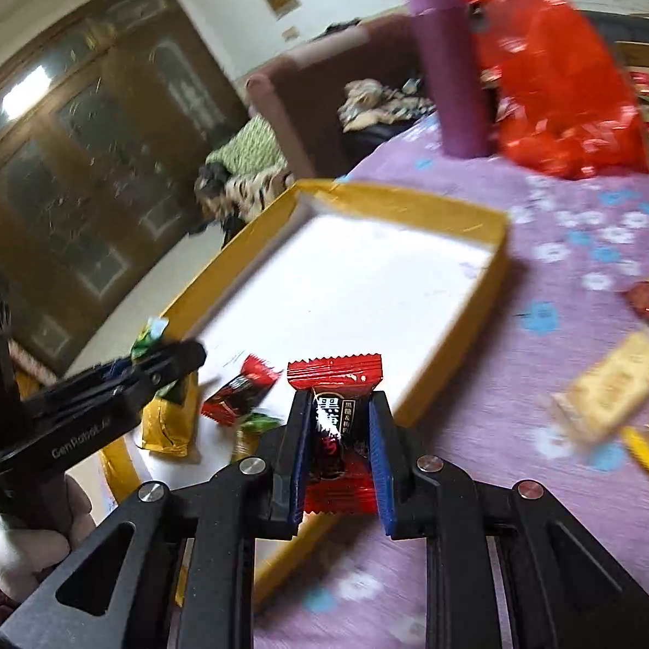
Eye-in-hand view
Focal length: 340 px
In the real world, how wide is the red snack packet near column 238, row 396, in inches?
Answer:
I'd say 1.0 in.
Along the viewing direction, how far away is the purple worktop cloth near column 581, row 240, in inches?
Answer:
Roughly 8.2 in from the viewpoint.
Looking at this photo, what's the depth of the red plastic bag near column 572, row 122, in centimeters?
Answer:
22.9 cm or so.
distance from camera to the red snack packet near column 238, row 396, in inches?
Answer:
Approximately 9.1 in.
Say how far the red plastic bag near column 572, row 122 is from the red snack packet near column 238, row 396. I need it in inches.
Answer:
Around 15.4 in.
